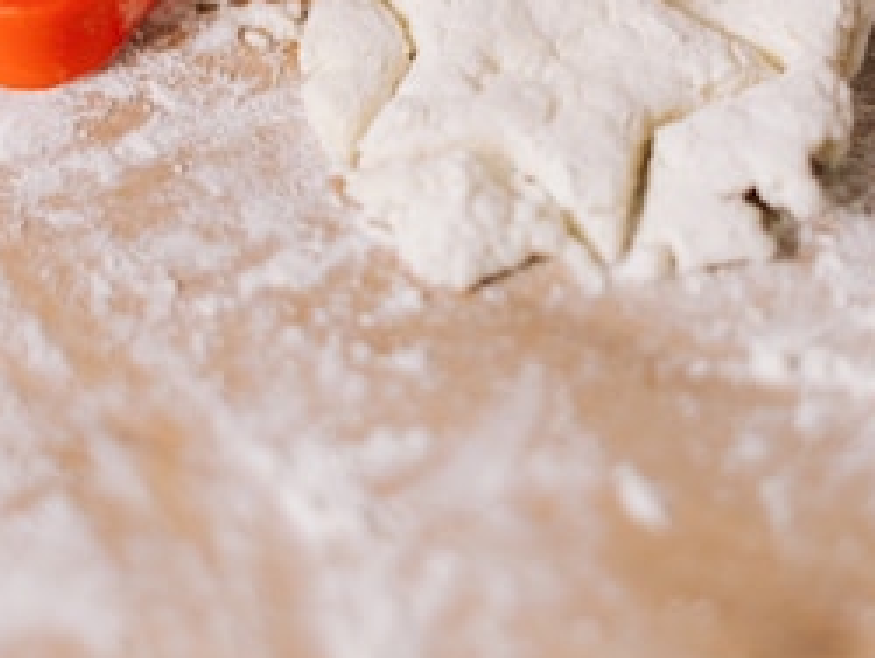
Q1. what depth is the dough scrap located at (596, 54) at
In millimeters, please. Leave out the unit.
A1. 479

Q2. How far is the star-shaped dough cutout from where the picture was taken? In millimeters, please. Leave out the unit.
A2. 478

